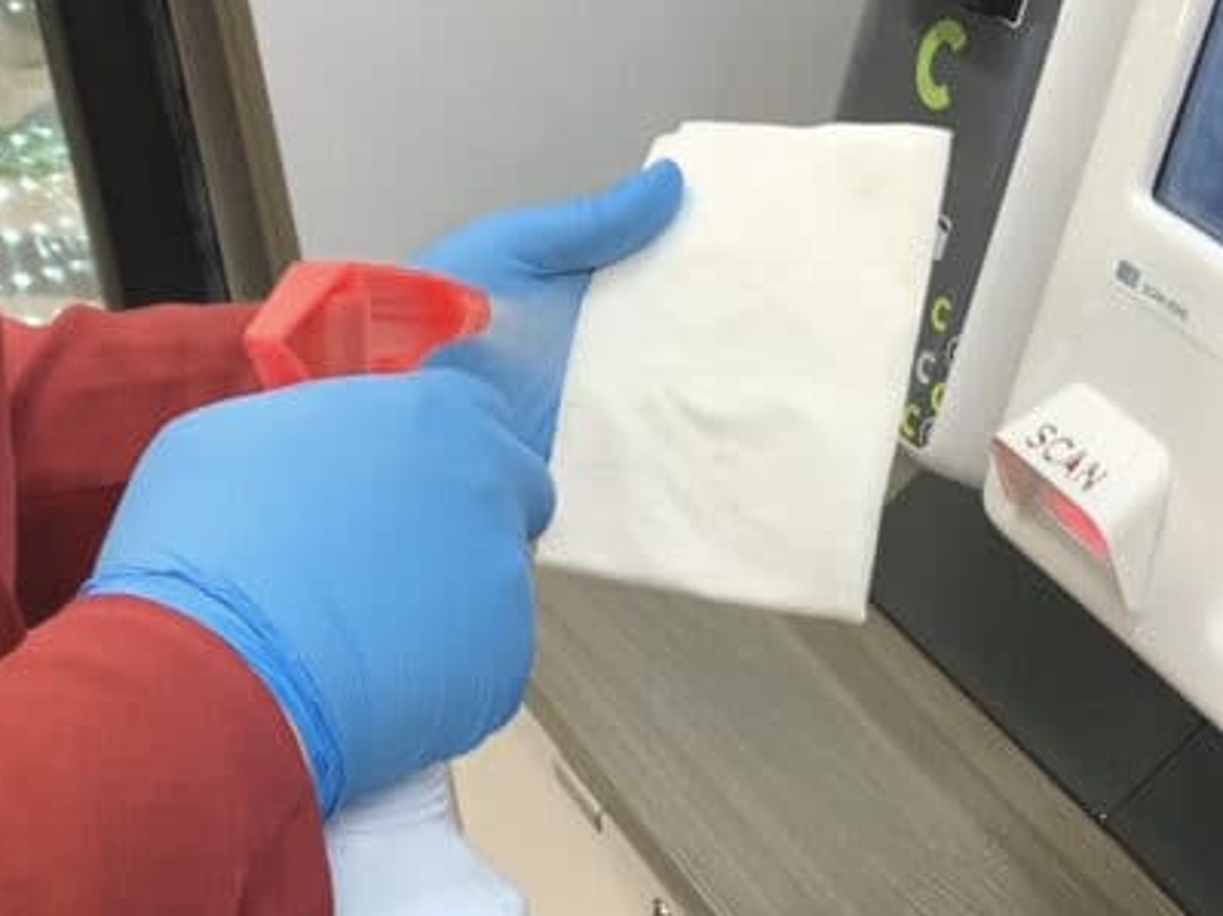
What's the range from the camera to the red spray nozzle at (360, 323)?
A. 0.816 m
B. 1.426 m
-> A.
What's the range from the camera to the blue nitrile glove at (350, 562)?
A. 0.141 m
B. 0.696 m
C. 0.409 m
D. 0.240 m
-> B.
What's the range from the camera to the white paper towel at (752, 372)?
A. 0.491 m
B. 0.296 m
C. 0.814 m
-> C.
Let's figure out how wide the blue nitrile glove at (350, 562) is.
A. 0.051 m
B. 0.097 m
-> B.
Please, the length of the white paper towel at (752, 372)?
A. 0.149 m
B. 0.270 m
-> A.
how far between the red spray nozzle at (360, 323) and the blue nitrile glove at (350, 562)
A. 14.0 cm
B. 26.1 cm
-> A.
